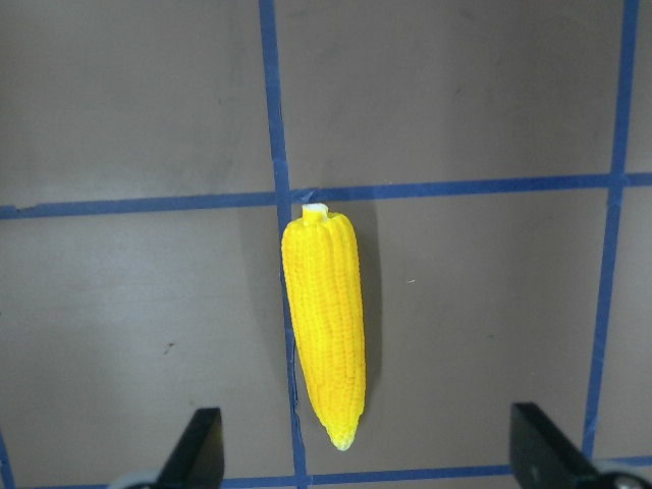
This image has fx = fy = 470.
> If you want to line up with the corn at x=327, y=327, is it a left or a right move?
Left.
> From the tips of the fingers, how far forward along the approach axis is the corn at x=327, y=327 (inches)?
~6 inches.
